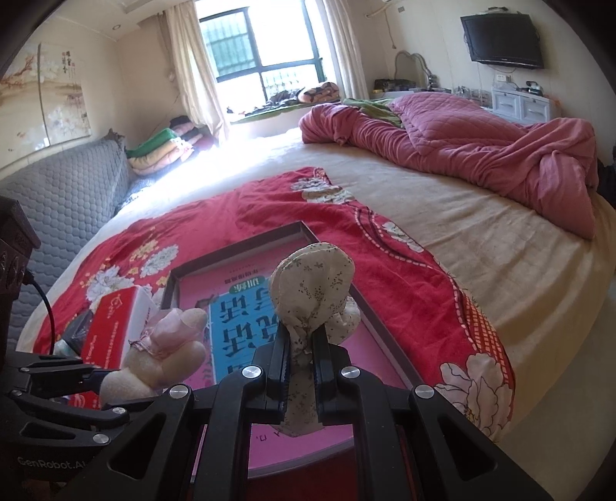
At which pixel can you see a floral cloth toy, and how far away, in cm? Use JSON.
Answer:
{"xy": [313, 293], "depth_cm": 10.6}

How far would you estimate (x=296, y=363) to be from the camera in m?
0.11

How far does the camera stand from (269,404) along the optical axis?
0.07 meters

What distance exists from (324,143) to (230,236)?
799 mm

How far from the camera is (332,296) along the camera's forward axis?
10.8cm

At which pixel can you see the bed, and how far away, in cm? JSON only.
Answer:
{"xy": [501, 247], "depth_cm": 26.2}

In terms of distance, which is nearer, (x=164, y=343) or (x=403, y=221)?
(x=164, y=343)

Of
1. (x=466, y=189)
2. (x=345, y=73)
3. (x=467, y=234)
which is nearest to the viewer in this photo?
(x=467, y=234)

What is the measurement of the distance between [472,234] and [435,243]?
0.08 metres

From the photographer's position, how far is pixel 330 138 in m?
0.96

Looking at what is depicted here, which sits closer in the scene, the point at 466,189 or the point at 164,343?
the point at 164,343

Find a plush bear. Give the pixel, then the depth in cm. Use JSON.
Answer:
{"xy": [162, 358], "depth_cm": 11.4}

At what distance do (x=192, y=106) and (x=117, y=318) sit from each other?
9.080 feet

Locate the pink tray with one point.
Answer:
[379,320]

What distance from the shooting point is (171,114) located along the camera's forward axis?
2036mm

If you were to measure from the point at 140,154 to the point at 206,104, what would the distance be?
3.413ft

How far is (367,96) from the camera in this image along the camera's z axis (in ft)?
7.86

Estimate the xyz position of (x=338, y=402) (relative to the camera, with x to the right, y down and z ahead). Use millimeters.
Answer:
(12, 46, 69)

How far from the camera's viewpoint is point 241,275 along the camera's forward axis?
334 millimetres

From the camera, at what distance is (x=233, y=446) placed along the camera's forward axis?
0.05 meters

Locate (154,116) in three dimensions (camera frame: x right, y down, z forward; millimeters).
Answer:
(-1742, -1721, 1975)
